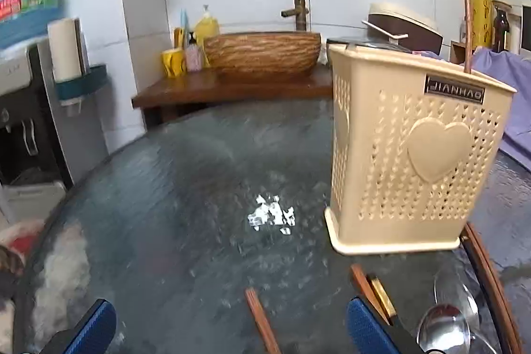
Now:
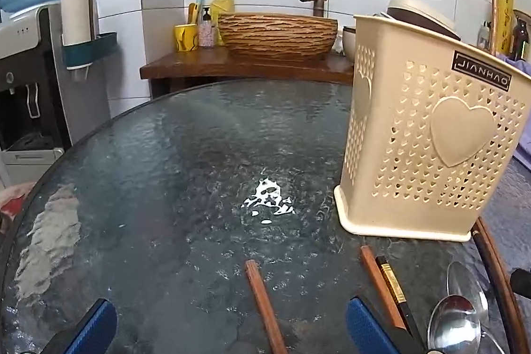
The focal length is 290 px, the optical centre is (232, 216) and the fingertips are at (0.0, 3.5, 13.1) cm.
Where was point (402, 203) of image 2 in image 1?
[387, 221]
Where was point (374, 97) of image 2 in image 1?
[352, 130]
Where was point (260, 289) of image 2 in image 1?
[260, 315]
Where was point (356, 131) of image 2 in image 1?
[339, 159]
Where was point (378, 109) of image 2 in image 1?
[356, 141]
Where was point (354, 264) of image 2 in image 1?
[346, 283]
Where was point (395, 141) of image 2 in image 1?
[375, 167]
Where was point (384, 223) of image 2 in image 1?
[373, 241]
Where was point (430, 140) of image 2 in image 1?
[409, 161]
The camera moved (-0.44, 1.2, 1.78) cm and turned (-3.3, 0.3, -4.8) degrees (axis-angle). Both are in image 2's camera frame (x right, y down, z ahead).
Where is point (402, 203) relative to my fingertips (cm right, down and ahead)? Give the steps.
Same point in image 1: (387, 221)
Lens distortion: too large to triangulate
Estimated depth ≈ 18.9 cm
Right of the camera ≈ 12.6 cm
Down from the camera ≈ -1.0 cm
From the fingertips = (right, down, depth) - fingertips = (12.6, -1.0, 18.9) - (0.0, 3.5, 13.1) = (12.6, -4.5, 5.8) cm
If I closed now, would that point be between the fingertips? no
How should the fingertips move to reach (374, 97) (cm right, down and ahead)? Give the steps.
Same point in image 1: (352, 130)
Lens distortion: too large to triangulate
Estimated depth ≈ 14.7 cm
Right of the camera ≈ 8.5 cm
Down from the camera ≈ -7.1 cm
From the fingertips = (right, down, depth) - fingertips = (8.5, -7.1, 14.7) - (0.0, 3.5, 13.1) = (8.5, -10.6, 1.6) cm
If I closed now, would that point be between the fingertips? no
